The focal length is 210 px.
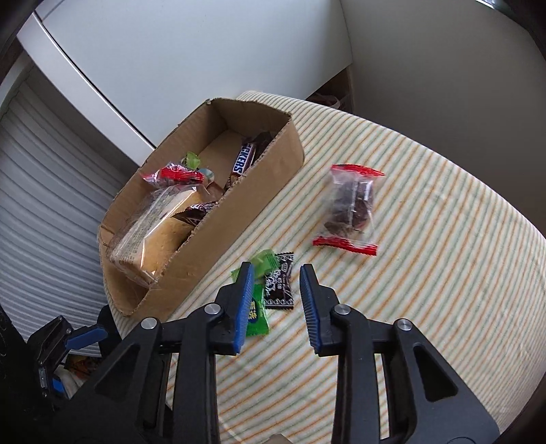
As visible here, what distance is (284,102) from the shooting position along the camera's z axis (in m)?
0.28

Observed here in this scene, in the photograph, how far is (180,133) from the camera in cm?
23.6

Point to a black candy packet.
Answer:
(282, 286)

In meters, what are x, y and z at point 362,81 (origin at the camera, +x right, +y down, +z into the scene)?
(0.278, -0.435, 0.521)

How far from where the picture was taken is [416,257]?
140 mm

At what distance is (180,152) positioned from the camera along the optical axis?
0.819 ft

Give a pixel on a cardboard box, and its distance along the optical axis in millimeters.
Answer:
(273, 177), 185 millimeters

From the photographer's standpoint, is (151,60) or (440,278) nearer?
(440,278)

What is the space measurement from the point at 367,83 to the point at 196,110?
1.839 ft

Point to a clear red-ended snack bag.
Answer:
[351, 204]

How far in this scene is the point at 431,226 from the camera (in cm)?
14.4

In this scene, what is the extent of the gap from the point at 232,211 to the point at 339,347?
13.3cm

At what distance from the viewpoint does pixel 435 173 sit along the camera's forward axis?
0.16 meters

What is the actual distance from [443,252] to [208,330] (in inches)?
6.93

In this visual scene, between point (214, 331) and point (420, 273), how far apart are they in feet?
0.50

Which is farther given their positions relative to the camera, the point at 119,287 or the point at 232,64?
the point at 232,64

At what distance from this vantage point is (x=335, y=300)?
8.4 centimetres

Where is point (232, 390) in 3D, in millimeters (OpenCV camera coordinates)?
(-37, 150, 135)

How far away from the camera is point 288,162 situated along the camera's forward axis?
18.8cm

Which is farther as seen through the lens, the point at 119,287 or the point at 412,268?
the point at 119,287
